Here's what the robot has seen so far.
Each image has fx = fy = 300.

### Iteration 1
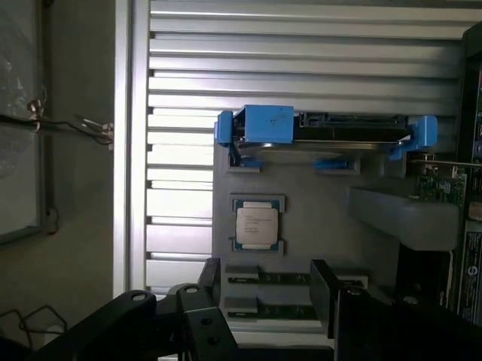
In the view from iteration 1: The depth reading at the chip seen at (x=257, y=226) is 0.303 metres.

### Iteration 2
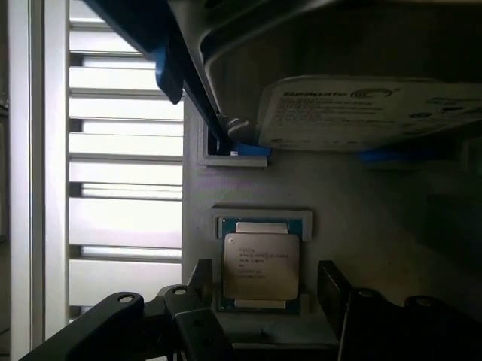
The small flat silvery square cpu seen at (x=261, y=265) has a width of 0.042 metres.
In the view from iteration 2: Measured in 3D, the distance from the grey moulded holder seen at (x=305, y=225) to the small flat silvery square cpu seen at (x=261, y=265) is 0.033 metres.
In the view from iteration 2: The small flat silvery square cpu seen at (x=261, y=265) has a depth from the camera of 0.164 metres.
